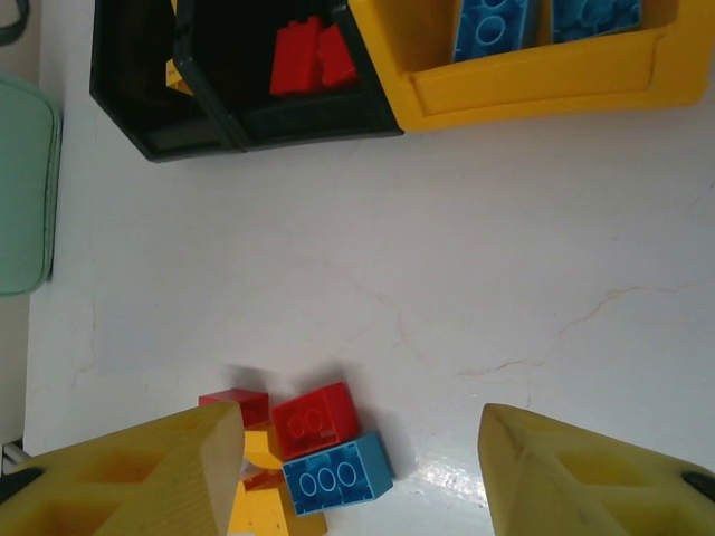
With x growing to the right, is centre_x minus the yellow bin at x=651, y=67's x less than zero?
Yes.

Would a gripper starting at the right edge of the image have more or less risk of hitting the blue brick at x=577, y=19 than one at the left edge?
More.

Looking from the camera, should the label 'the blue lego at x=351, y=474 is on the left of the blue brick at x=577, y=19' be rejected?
No.

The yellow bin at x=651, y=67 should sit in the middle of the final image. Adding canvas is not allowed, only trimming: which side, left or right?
Left.

